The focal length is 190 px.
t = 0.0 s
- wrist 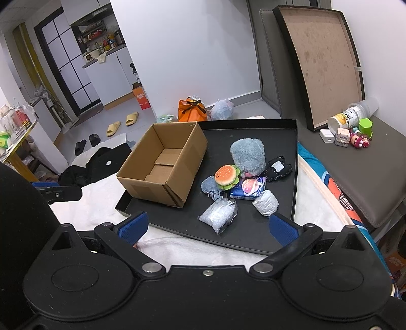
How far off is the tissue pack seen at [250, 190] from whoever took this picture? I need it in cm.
~39.0 cm

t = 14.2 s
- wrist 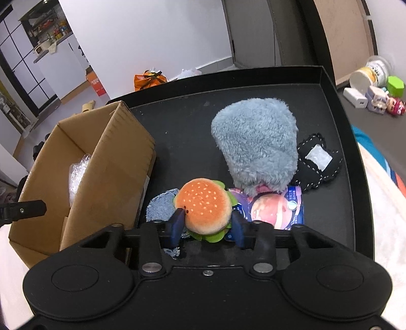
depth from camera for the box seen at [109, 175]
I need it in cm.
~16.3 cm

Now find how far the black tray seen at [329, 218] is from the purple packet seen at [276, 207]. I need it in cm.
~6.4 cm

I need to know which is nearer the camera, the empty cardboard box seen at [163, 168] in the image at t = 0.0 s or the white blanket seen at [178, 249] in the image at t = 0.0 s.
the white blanket

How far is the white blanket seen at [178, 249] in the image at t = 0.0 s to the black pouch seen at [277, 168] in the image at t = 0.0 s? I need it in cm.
~27.9 cm

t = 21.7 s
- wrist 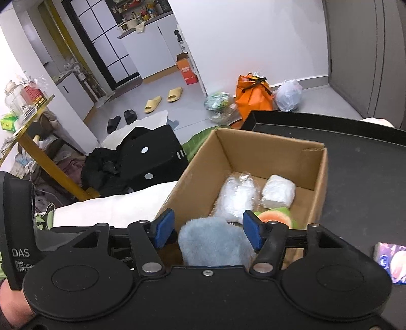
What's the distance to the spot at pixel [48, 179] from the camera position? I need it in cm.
~94.0 cm

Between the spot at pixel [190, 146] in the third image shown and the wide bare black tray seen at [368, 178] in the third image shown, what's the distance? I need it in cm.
~99.6 cm

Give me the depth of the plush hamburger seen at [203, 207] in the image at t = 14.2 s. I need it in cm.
~14.3 cm

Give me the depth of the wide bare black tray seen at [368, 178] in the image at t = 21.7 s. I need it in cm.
~21.9 cm

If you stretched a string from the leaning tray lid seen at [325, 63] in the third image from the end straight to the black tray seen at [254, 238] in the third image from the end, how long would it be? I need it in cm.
~61.0 cm

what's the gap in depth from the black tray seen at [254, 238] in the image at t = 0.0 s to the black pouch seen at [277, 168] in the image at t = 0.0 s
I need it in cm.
~6.6 cm

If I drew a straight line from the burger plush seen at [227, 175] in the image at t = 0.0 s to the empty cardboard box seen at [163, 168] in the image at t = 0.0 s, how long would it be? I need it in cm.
~22.1 cm

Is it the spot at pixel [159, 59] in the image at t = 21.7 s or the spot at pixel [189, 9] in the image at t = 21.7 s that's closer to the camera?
the spot at pixel [189, 9] in the image at t = 21.7 s

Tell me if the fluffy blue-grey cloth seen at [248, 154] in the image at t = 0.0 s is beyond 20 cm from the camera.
yes

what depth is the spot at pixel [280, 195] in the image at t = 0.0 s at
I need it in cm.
~38.4 cm

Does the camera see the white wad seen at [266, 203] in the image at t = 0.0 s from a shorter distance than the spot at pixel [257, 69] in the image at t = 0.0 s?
yes

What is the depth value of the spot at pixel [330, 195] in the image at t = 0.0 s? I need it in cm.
~33.8 cm

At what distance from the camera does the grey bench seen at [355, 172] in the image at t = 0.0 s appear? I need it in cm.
~38.9 cm

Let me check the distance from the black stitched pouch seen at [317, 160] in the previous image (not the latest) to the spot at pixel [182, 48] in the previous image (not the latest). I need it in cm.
~120.5 cm

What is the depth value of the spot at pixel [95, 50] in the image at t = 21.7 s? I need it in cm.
~210.1 cm

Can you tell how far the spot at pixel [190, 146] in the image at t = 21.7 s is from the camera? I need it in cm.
~113.7 cm

